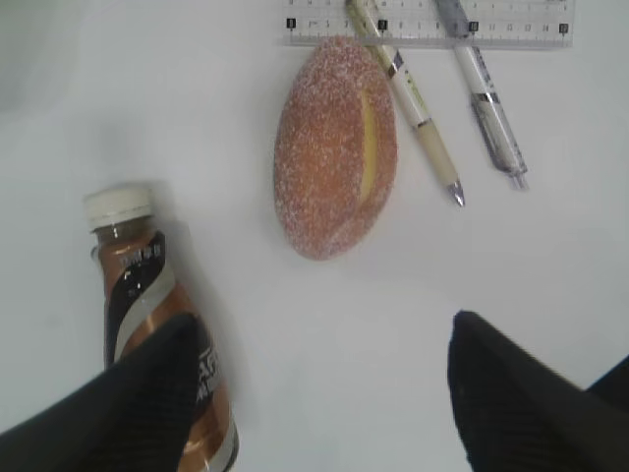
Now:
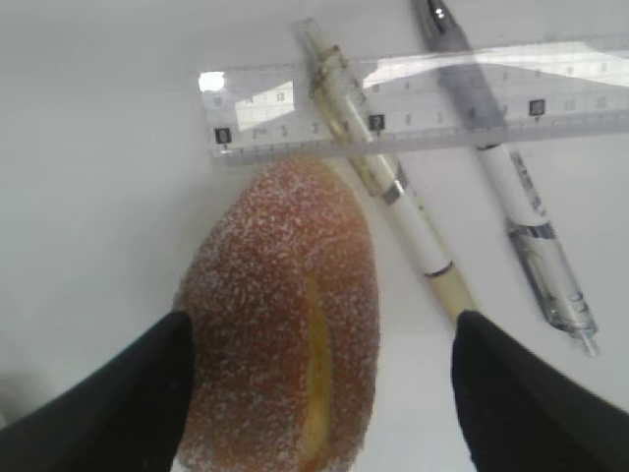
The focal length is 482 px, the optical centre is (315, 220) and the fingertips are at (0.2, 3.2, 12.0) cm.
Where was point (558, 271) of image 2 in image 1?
[502, 126]
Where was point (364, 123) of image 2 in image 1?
[375, 24]
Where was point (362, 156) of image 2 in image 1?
[373, 45]
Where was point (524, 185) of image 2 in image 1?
[480, 66]
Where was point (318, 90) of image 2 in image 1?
[350, 1]
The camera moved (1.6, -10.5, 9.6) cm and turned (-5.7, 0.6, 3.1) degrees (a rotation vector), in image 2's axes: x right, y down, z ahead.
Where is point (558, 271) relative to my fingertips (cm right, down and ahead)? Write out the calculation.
In image 1: (502, 126)
Lens distortion: small
Without the rotation = (502, 126) rotated by (5.7, -0.6, -3.1) degrees = (494, 65)
Shift in y = 65 - 271 = -206 px
Pixels from centre = 65 - 220 = -155 px
Depth = (focal length * move down - pixels from centre * move ahead) / shift = (482 * (-10.5) - (-155) * 9.6) / (-206) = (-5061 - (-1488)) / (-206) = -3573 / (-206) = 17.3 cm
Right of the camera = (x - centre x) * depth / focal length = (558 - 315) * 17.3 / 482 = 8.7 cm
Down from the camera = (y - centre y) * depth / focal length = (271 - 220) * 17.3 / 482 = 1.8 cm
Offset = (right, down, depth) - fingertips = (8.7, 1.8, 17.3) - (0.2, 3.2, 12.0) = (8.5, -1.4, 5.3) cm
Is that point where the fingertips would close? no
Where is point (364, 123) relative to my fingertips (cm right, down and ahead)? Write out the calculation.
In image 1: (375, 24)
Lens distortion: small
Without the rotation = (375, 24) rotated by (5.7, -0.6, -3.1) degrees = (360, -37)
Shift in y = -37 - 123 = -160 px
Pixels from centre = -37 - 220 = -257 px
Depth = (focal length * move down - pixels from centre * move ahead) / shift = (482 * (-10.5) - (-257) * 9.6) / (-160) = (-5061 - (-2467.2)) / (-160) = -2593.8 / (-160) = 16.2 cm
Right of the camera = (x - centre x) * depth / focal length = (364 - 315) * 16.2 / 482 = 1.6 cm
Down from the camera = (y - centre y) * depth / focal length = (123 - 220) * 16.2 / 482 = -3.3 cm
Offset = (right, down, depth) - fingertips = (1.6, -3.3, 16.2) - (0.2, 3.2, 12.0) = (1.4, -6.5, 4.2) cm
Is that point where the fingertips would close? no
